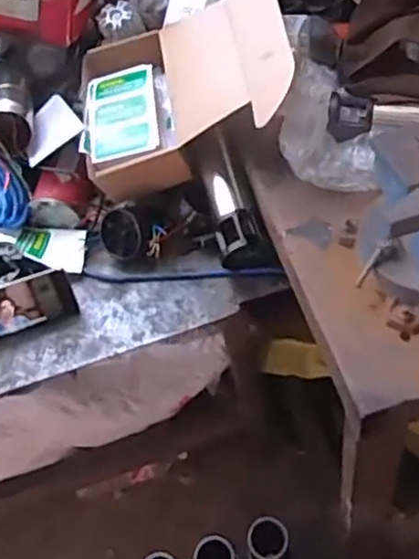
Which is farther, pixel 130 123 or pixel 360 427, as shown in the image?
pixel 130 123

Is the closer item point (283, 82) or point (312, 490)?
point (283, 82)

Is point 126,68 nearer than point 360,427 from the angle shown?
No

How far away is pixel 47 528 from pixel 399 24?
1134 millimetres

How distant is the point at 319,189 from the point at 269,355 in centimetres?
42.0

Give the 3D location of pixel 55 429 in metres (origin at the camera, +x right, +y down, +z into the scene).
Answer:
(-0.266, 0.251, 1.174)

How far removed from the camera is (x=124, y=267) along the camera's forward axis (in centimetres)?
93.3

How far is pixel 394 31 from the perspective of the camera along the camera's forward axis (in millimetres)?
828

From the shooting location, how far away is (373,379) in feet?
2.179

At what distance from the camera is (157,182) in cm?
90.7

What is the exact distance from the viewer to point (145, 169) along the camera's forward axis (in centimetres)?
88.6

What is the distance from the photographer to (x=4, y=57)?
3.893 feet

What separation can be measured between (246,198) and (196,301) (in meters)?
0.156

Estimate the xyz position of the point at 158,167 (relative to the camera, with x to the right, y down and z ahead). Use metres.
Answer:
(-0.070, -0.159, 0.885)

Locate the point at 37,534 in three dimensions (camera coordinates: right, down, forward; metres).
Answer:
(-0.335, 0.489, 1.358)

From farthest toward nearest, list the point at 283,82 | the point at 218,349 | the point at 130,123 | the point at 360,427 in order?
the point at 218,349 > the point at 130,123 > the point at 283,82 > the point at 360,427

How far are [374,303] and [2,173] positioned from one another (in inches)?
22.35

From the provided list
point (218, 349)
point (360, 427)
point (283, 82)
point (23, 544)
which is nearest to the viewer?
point (360, 427)

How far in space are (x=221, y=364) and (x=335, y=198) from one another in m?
0.513

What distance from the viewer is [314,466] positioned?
136.4 cm

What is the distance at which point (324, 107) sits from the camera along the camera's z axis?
841 mm

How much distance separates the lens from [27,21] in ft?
3.386

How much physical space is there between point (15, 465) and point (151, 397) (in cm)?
27.2
